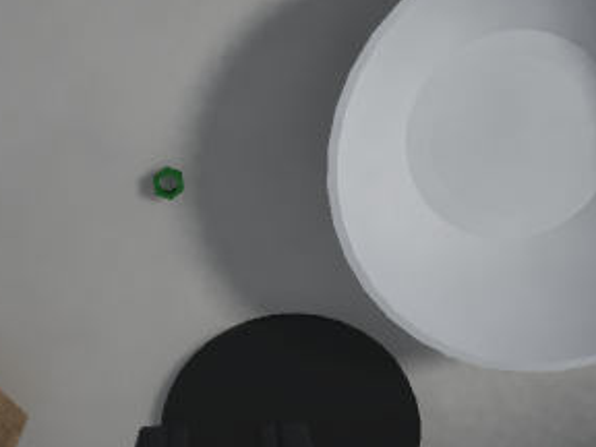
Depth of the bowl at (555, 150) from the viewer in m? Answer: 0.289
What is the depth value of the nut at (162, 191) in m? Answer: 0.279
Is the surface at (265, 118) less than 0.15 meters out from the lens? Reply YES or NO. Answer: NO.
